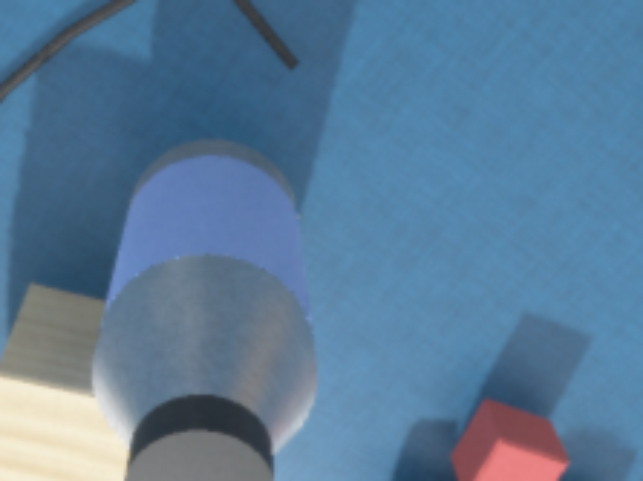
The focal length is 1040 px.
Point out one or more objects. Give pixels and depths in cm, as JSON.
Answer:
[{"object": "block", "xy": [53, 436], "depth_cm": 29.0}, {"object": "bottle", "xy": [206, 344], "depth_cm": 21.8}]

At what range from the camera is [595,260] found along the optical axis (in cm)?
34.3

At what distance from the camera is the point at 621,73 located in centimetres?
31.8

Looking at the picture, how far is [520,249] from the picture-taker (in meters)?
0.339

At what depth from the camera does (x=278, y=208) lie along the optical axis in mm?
289

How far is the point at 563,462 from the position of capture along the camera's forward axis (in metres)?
0.344
